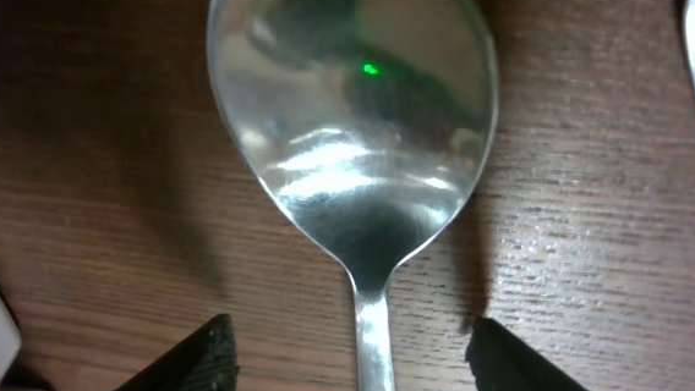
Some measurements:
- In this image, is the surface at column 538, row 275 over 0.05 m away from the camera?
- Yes.
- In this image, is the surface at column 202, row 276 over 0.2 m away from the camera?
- No.
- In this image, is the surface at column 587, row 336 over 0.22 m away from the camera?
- No.
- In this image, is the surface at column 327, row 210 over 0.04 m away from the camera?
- Yes.
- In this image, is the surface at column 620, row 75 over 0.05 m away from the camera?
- Yes.
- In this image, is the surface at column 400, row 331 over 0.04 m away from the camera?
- Yes.
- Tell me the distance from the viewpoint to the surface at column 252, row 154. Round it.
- Approximately 0.08 m.
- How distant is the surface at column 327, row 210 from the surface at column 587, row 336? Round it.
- Approximately 0.07 m.
